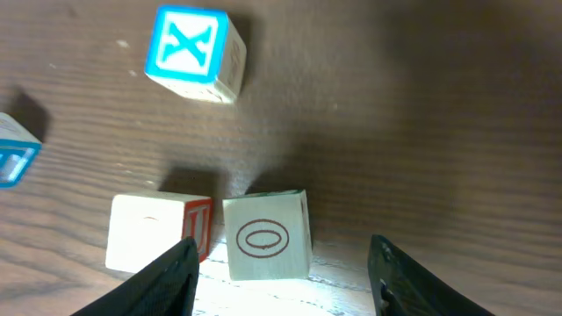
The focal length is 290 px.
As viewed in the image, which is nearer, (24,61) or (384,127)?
(384,127)

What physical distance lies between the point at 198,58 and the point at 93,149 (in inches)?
3.32

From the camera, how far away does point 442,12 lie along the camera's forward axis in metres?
0.127

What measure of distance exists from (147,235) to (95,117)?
81mm

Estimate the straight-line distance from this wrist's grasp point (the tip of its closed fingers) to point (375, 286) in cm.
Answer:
3.5

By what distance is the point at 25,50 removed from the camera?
0.160 metres

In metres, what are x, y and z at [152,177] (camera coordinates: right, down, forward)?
(-0.064, 0.011, 0.143)

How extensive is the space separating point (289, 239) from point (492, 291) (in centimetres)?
9.0

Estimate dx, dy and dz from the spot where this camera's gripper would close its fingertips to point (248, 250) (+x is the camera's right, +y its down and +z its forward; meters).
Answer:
(-0.011, -0.001, 0.009)

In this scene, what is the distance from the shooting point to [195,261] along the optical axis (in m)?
0.099

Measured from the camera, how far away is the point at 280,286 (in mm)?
130

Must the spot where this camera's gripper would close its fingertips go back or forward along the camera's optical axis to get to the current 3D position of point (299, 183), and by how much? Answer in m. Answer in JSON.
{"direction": "forward", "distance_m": 0.037}

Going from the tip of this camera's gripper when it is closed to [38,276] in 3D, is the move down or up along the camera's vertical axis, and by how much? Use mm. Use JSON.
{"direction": "down", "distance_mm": 28}

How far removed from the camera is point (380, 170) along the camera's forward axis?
127mm

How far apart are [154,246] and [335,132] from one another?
3.53 inches

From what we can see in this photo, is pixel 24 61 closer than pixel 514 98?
No

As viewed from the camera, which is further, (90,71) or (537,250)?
(90,71)

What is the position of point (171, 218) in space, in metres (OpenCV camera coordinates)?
(-0.041, 0.023, 0.108)

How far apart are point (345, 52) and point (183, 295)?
0.118m

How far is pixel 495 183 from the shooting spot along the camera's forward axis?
0.119 m

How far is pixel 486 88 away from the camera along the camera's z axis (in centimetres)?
12.2

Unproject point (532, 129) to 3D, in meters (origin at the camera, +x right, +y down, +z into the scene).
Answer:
(0.107, -0.011, 0.118)

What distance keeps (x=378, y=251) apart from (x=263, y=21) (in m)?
0.115

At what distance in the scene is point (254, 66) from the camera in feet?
0.455

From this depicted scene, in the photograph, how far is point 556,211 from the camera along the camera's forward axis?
115 millimetres
